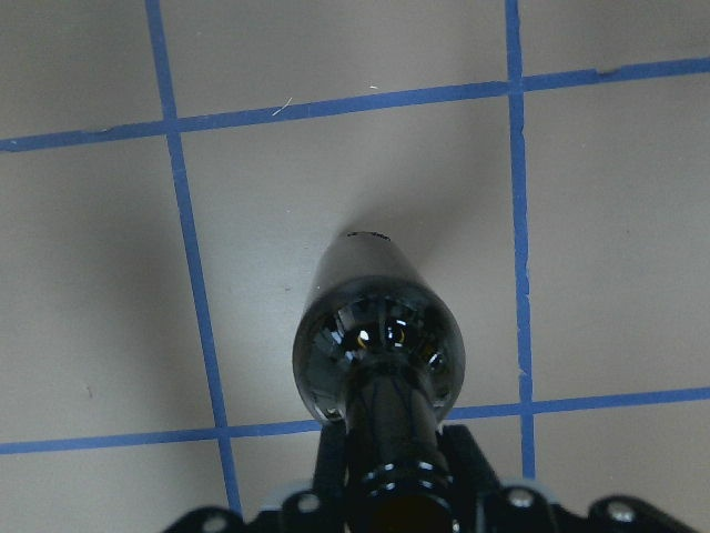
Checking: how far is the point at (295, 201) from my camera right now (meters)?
0.371m
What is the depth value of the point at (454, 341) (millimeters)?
212mm
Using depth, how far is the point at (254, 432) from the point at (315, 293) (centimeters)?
22.2cm
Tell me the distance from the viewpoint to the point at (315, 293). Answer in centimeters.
23.7cm
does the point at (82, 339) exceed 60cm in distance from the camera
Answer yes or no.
no
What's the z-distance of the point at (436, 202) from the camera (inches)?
14.5in
